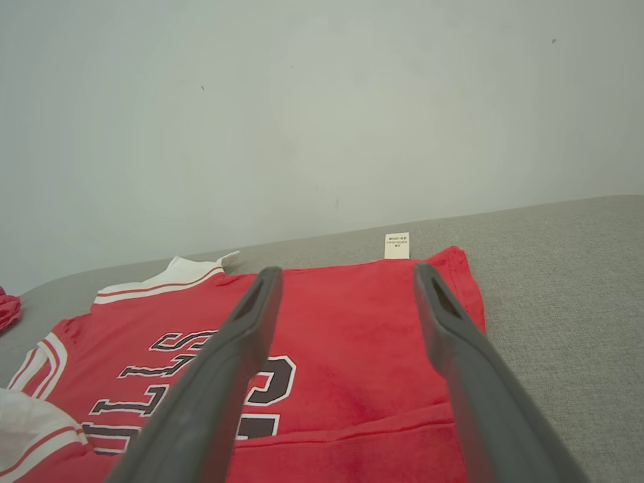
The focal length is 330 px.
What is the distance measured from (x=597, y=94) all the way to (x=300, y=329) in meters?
0.576

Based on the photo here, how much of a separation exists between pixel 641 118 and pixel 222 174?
729 millimetres

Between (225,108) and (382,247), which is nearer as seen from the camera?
(382,247)

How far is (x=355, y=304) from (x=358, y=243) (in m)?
0.146

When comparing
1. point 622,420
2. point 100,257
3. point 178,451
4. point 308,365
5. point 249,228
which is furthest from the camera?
point 100,257

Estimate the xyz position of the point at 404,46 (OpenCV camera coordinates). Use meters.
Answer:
(0.128, -0.303, 0.515)

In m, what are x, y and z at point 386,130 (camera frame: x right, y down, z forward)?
(0.111, -0.191, 0.568)

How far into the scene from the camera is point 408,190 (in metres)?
0.600

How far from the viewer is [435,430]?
0.167 m

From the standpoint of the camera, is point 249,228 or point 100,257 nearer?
point 249,228

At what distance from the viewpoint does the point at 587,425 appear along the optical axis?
155mm

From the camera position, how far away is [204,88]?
0.612 meters

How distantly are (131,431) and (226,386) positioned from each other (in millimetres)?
229

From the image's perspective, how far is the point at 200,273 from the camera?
0.411m

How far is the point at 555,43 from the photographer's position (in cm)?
46.3

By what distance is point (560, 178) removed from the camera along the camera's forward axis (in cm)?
53.0

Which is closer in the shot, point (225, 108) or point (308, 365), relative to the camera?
point (308, 365)

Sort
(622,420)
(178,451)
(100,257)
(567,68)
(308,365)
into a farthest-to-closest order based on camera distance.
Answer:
1. (100,257)
2. (567,68)
3. (308,365)
4. (622,420)
5. (178,451)

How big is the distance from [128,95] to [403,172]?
52.0 centimetres

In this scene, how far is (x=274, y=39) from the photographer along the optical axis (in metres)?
0.556

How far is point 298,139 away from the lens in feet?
1.998

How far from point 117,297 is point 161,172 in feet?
1.187

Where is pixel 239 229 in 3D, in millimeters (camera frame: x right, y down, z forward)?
(-168, -26, 709)
